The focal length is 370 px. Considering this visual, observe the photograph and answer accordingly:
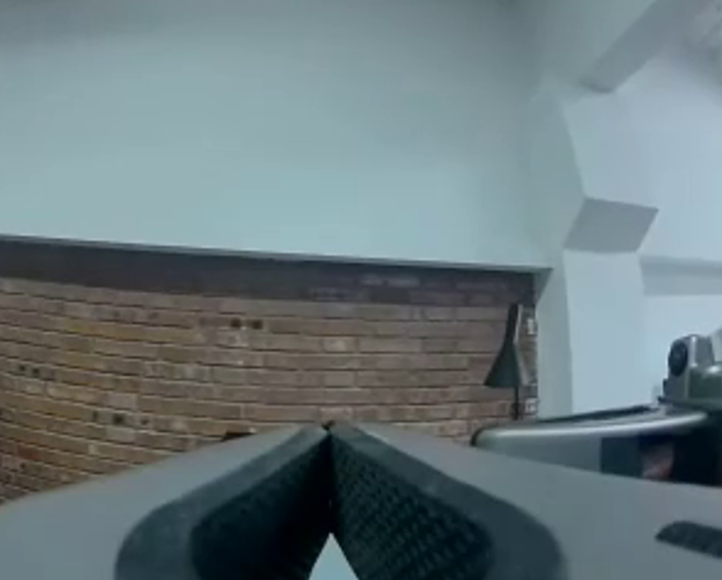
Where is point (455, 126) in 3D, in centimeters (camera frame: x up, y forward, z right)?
(61.7, 132.8, 37.2)

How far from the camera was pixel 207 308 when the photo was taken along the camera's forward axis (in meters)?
1.20

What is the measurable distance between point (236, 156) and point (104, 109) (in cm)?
55.9

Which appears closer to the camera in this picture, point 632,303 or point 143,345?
point 143,345

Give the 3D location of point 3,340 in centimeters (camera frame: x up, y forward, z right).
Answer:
(-22.7, 101.7, -128.7)

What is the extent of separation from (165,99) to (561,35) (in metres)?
1.61

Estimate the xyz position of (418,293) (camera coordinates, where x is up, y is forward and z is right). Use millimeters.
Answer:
(-15, 1356, 210)

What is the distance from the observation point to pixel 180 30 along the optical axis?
116.2 centimetres

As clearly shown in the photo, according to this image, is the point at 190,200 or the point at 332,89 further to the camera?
the point at 332,89

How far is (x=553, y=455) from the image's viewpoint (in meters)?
0.15

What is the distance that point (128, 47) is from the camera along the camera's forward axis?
1111mm

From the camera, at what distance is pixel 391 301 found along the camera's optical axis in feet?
4.37

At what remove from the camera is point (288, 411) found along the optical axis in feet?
3.97

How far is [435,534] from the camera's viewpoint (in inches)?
2.90

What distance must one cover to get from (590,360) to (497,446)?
1.32 metres

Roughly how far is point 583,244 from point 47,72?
2197mm

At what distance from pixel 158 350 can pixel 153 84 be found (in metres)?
0.97

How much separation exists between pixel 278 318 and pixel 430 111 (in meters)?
0.95

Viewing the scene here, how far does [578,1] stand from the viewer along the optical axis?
3.688 ft

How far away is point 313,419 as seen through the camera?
4.012 feet

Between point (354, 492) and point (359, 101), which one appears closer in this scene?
point (354, 492)
